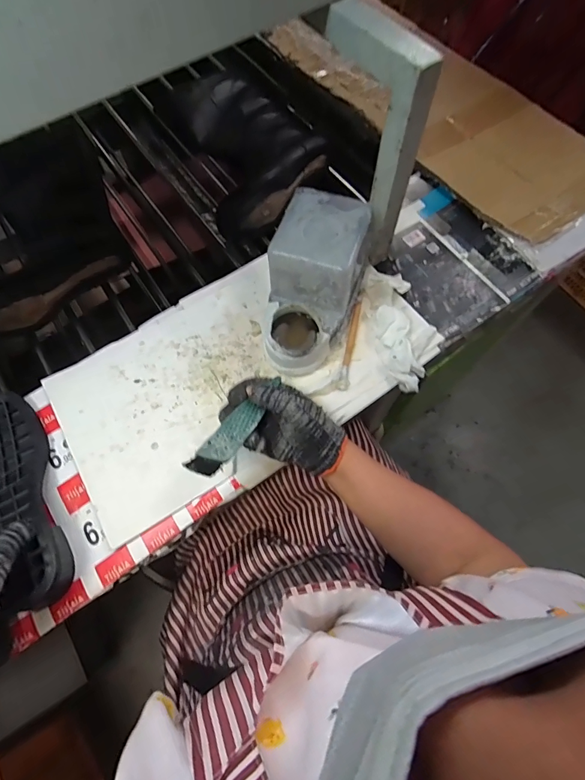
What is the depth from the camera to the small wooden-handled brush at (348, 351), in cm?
50.9
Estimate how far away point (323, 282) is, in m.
0.427
